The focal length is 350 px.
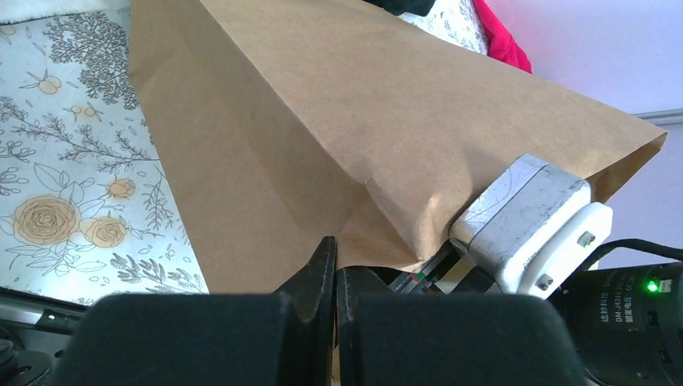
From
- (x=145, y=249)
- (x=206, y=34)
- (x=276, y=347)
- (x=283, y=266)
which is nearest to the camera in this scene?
(x=276, y=347)

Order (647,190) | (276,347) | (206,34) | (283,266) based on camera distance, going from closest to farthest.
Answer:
(276,347), (283,266), (206,34), (647,190)

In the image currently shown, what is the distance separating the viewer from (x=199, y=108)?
0.696 feet

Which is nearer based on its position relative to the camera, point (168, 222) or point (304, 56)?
point (304, 56)

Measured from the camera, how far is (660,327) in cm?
13.6

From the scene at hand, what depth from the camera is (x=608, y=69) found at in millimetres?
748

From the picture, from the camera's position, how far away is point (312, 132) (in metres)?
0.139

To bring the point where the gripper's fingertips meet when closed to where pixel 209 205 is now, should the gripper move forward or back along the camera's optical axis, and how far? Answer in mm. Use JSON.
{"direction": "forward", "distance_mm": 41}

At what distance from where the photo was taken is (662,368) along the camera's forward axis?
13.8cm

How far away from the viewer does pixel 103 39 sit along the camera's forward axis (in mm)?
288

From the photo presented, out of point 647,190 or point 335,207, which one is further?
point 647,190

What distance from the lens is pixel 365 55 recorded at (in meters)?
0.188

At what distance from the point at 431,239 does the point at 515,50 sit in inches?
29.92

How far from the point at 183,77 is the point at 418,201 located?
19.2 centimetres

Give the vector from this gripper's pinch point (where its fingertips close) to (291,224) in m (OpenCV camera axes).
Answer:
(-0.021, -0.006, 0.005)

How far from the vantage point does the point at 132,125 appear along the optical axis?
30.5cm

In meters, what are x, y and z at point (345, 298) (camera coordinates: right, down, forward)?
(0.000, 0.024, 0.081)

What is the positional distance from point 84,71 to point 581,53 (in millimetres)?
879

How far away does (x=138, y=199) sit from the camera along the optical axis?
0.310m

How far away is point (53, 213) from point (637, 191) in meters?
1.052

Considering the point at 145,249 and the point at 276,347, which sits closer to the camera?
the point at 276,347

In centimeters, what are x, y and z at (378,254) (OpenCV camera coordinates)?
(1.2, 1.9, 11.4)

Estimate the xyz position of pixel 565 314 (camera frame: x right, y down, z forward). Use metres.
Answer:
(0.111, 0.059, 0.171)

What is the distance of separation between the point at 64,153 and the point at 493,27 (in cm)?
72.2

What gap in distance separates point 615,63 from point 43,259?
99.4cm

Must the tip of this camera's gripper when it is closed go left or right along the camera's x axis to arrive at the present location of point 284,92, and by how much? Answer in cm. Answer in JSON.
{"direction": "left", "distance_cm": 2.4}

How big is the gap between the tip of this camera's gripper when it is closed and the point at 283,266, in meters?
0.028
